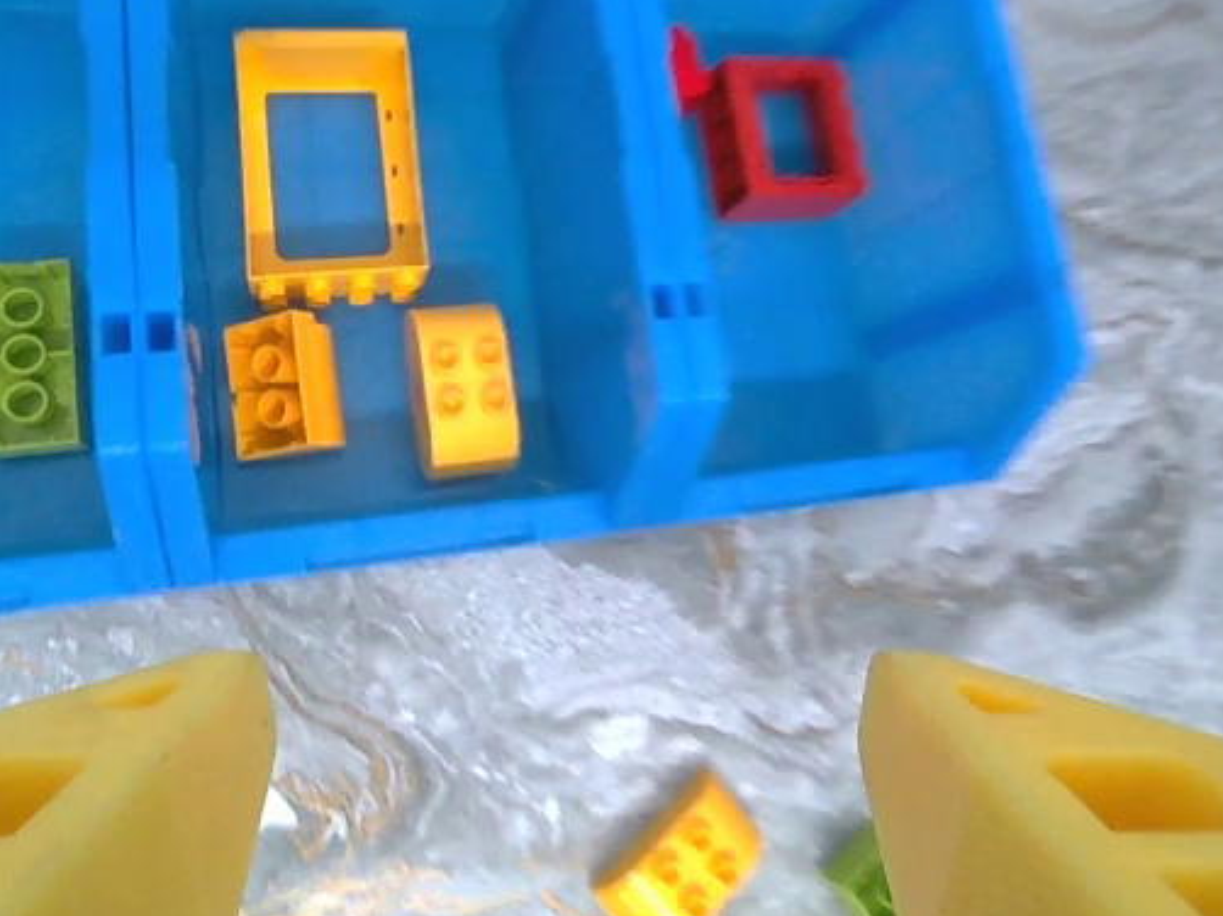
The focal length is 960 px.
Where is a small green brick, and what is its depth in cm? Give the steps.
Pixel: (18, 300)
Endpoints: (20, 264), (27, 454)
Apparent size = √((27 − 20)² + (454 − 264)²) = 190 px
Real size ≈ 6.5 cm
Distance = focal length × real size / apparent size = 960 × 6.5 / 190 = 32.8 cm
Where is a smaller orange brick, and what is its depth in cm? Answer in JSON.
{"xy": [678, 873], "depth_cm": 34.0}
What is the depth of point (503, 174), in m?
0.403
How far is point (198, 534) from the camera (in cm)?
26.8
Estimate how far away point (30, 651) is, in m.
0.318
